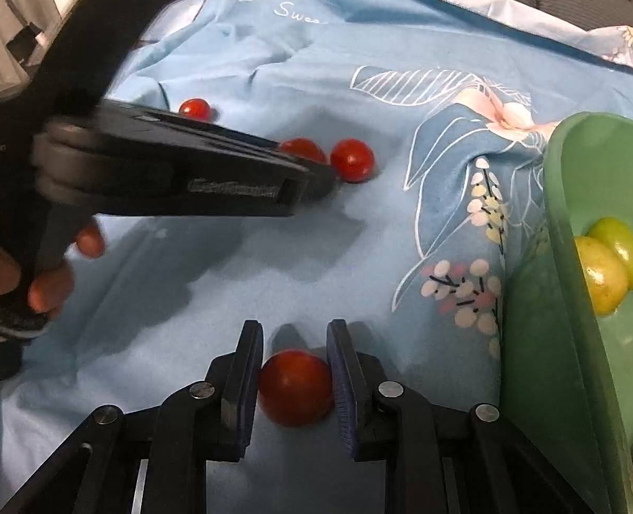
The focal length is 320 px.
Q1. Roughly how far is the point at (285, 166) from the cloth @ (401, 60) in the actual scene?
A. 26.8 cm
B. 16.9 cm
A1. A

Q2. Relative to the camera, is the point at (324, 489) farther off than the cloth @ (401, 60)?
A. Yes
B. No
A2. B

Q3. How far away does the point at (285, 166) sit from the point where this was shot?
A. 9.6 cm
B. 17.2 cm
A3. A

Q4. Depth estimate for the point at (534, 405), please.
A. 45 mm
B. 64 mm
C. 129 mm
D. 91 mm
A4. B

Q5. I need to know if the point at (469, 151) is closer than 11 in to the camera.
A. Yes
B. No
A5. A

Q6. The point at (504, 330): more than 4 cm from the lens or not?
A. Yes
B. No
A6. A

